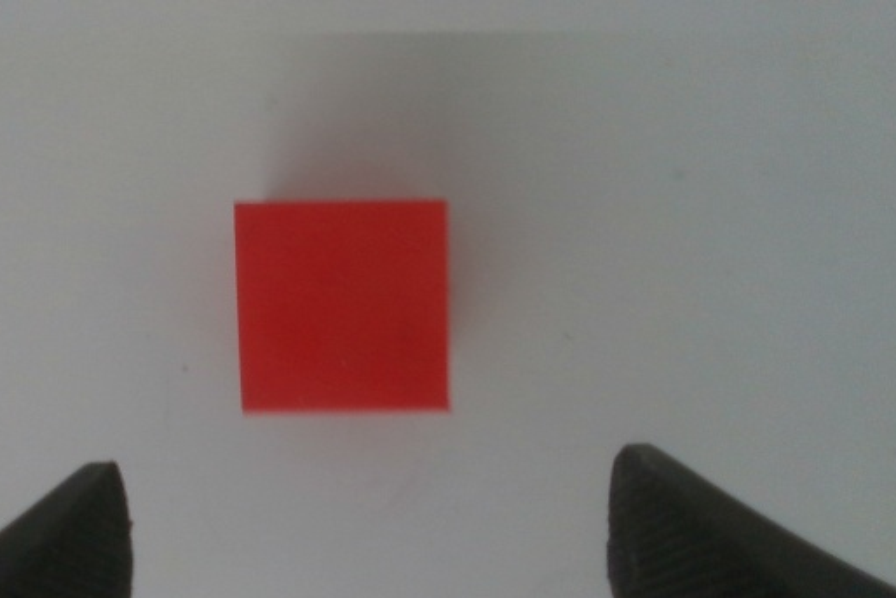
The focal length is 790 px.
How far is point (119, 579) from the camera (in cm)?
11.3
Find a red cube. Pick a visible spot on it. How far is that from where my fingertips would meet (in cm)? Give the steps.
Where the fingertips would meet: at (383, 507), depth ≈ 11.9 cm
Red cube: at (344, 305), depth ≈ 17.7 cm
Ahead = object depth - fingertip depth = 17.7 - 11.9 = 5.8 cm
Right of the fingertips ≈ -0.7 cm
Down from the fingertips ≈ -3.1 cm
Straight-line distance = sqrt(ahead^2 + right^2 + down^2) = sqrt(5.8^2 + (-0.7)^2 + (-3.1)^2) = 6.6 cm
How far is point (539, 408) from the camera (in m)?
0.234
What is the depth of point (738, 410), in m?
0.233
